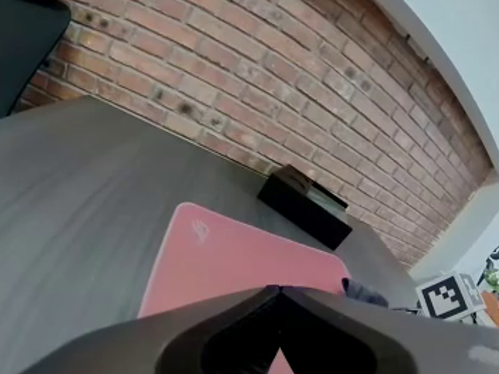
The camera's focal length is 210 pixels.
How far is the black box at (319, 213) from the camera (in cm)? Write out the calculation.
Actual size ~ 24.6 cm
Edges: (268, 177), (348, 233)
Size in pixels = sqrt((348 - 268)**2 + (233 - 177)**2) = 98 px
Distance from the camera = focal length * actual size / size in pixels = 210 * 24.6 / 98 = 52.7 cm
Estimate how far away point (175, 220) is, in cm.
31.8
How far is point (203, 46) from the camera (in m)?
0.51
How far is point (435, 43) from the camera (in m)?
0.48
